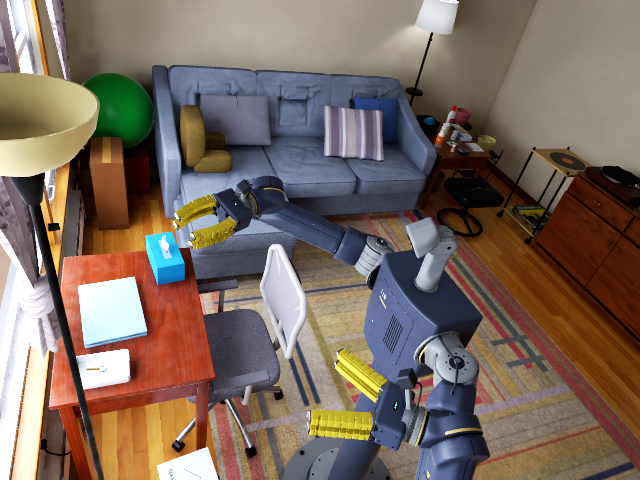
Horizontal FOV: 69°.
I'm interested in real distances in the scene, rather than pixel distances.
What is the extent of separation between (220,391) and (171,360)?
0.234 metres

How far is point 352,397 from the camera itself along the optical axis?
2.579 meters

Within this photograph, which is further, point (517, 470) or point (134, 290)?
point (517, 470)

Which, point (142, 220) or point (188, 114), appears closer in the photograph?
point (188, 114)

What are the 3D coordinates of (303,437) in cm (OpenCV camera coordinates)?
(-8.3, 99.8, 234.5)

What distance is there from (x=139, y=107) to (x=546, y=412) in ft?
10.919

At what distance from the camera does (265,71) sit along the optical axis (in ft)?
11.976

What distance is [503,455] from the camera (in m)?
2.460

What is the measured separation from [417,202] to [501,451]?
2.215m

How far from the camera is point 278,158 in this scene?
361.9 cm

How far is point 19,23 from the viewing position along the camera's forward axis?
7.960ft

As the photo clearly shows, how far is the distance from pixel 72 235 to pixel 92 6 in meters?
1.688

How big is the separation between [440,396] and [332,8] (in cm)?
359.1

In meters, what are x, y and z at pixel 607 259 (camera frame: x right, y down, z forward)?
(2.136, 0.145, 3.450)

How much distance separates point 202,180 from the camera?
3.189 metres

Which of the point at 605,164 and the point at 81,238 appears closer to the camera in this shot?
the point at 81,238

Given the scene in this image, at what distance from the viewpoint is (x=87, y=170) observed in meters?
3.860

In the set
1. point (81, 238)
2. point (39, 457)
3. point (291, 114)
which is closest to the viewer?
point (39, 457)

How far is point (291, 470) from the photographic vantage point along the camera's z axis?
216.8 cm

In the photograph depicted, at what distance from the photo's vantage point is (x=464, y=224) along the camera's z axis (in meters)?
4.219

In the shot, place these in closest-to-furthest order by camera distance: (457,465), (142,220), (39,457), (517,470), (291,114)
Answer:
1. (457,465)
2. (39,457)
3. (517,470)
4. (142,220)
5. (291,114)

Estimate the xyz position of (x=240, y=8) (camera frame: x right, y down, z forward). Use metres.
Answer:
(-0.622, -1.812, 3.634)

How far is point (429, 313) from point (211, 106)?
9.189ft
